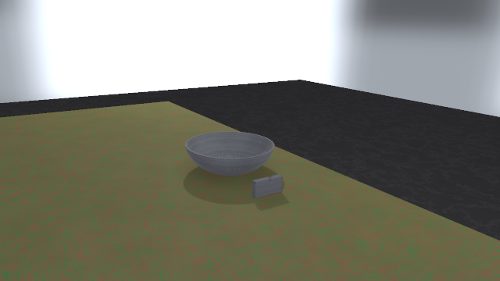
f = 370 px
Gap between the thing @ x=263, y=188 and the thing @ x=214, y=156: 43 mm
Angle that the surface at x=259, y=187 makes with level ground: 90 degrees
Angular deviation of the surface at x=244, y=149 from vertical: 45 degrees
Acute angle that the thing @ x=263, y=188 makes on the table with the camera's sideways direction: 33 degrees
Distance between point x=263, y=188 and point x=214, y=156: 176 mm
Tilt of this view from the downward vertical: 73 degrees
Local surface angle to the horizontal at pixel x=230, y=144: 52 degrees
